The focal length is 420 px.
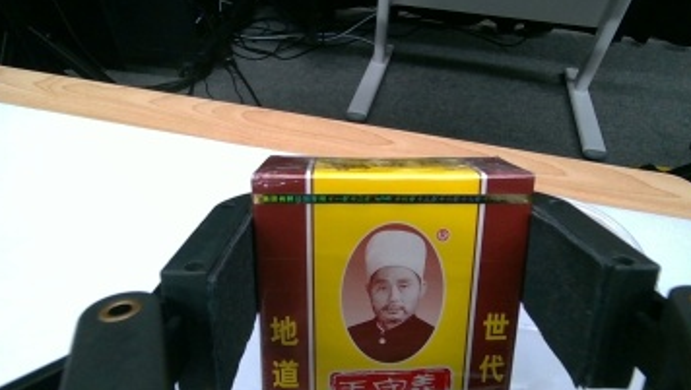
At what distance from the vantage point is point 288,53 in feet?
5.75

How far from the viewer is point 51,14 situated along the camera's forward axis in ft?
3.98

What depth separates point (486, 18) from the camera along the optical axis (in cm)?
188.1

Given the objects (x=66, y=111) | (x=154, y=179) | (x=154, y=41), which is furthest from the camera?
(x=154, y=41)

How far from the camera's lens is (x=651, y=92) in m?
1.68

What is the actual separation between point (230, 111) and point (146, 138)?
0.08m

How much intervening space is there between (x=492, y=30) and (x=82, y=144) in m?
1.98

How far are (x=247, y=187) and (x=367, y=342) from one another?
22.1 centimetres

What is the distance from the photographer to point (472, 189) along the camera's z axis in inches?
3.36

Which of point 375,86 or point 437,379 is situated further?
point 375,86

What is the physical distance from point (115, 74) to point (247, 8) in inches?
24.74

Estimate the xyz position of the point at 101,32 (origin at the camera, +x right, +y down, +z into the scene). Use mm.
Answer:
(-768, -515, 1329)

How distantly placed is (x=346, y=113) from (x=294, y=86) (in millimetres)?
253

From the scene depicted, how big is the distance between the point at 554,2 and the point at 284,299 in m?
1.69

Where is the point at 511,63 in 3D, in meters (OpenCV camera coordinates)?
(0.702, -0.558, 1.759)

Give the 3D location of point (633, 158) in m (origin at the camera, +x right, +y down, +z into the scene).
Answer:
(0.970, -0.124, 1.392)

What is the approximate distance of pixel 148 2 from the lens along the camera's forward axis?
4.358 ft

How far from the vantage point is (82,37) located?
4.285 ft

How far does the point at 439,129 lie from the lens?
1442 millimetres

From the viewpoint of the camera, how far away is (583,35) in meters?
1.95

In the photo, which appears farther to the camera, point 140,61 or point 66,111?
point 140,61

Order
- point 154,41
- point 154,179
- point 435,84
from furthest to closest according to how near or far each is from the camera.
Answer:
point 435,84, point 154,41, point 154,179

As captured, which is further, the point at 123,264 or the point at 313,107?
the point at 313,107
